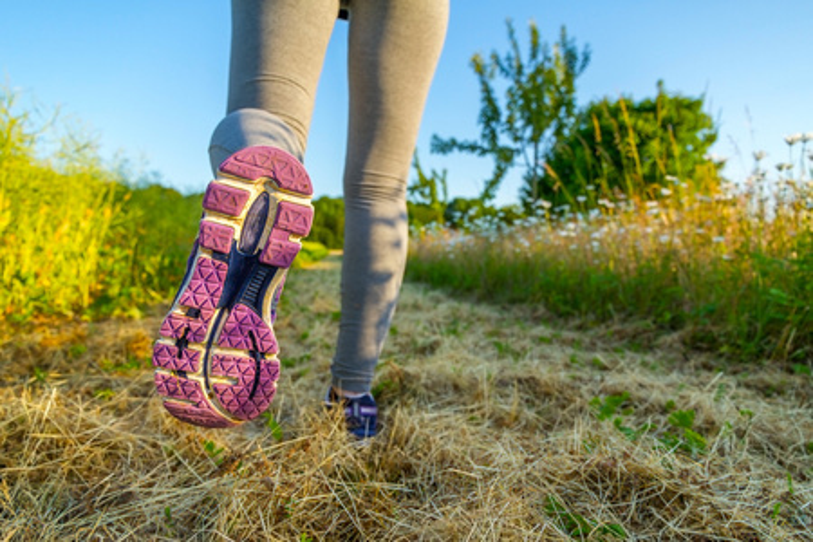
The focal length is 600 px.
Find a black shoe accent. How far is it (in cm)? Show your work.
Location: (253, 224)
Edges: (244, 253), (264, 194)
Size in pixels = √((264 - 244)² + (253 - 194)²) = 62 px
Physical size ≈ 5.6 cm
Distance from the camera = focal length × physical size / size in pixels = 600 × 5.6 / 62 = 54.2 cm
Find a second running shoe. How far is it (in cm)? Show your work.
Location: (235, 291)
Edges: (199, 421), (271, 147)
Size in pixels = √((271 - 199)² + (421 - 147)²) = 283 px
Physical size ≈ 25.2 cm
Distance from the camera = focal length × physical size / size in pixels = 600 × 25.2 / 283 = 53.4 cm
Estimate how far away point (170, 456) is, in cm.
70.0
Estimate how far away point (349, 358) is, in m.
0.756
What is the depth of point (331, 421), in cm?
72.5
